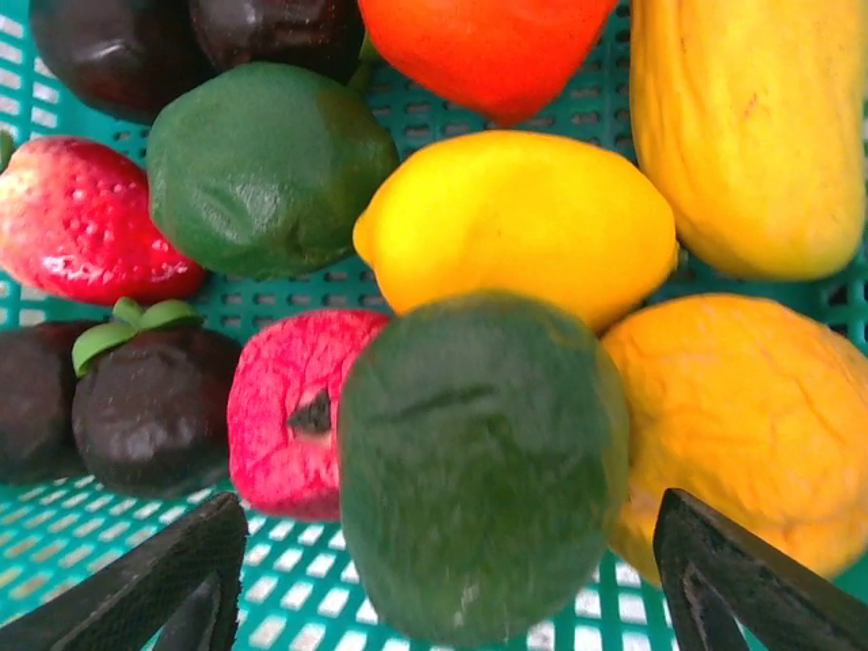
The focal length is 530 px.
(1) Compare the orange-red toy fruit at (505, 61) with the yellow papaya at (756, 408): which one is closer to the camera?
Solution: the yellow papaya
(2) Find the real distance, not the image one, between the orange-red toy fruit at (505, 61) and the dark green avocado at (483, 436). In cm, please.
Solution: 10.0 cm
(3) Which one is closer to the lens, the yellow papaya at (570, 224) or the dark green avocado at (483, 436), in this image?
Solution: the dark green avocado
